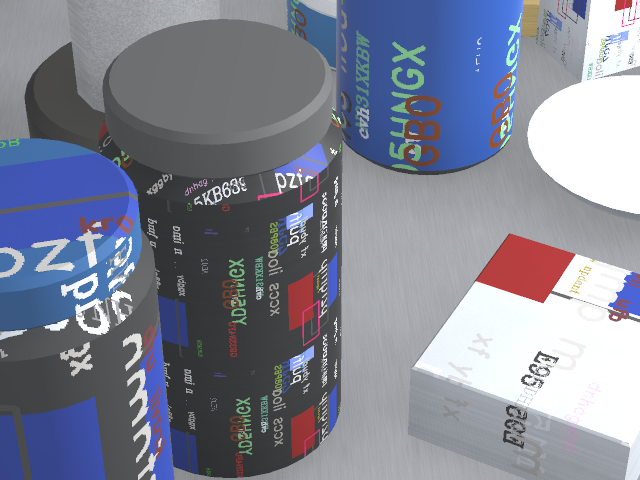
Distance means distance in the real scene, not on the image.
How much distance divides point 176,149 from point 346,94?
0.215m

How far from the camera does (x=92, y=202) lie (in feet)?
1.171

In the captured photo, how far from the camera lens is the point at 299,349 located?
0.461 meters

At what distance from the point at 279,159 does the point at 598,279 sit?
0.497ft

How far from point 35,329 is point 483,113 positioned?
300 millimetres

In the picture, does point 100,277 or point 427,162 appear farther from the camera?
point 427,162

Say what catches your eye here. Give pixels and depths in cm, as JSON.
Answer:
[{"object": "jar", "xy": [237, 234], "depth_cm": 42.4}]

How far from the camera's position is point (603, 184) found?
2.001 ft

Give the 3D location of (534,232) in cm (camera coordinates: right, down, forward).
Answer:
(8.3, -0.3, 59.2)

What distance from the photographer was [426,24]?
1.886 feet

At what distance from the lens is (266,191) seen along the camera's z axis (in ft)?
1.379

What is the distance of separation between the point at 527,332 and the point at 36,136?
217mm

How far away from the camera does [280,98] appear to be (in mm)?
423

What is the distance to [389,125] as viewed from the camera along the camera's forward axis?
0.607 metres

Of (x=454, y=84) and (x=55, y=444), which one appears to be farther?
(x=454, y=84)

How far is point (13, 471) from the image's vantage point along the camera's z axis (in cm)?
36.6

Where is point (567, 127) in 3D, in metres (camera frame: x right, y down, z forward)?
(0.102, -0.046, 0.632)

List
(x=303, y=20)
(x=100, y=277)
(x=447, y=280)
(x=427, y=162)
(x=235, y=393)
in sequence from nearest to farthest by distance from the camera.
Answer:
1. (x=100, y=277)
2. (x=235, y=393)
3. (x=447, y=280)
4. (x=427, y=162)
5. (x=303, y=20)
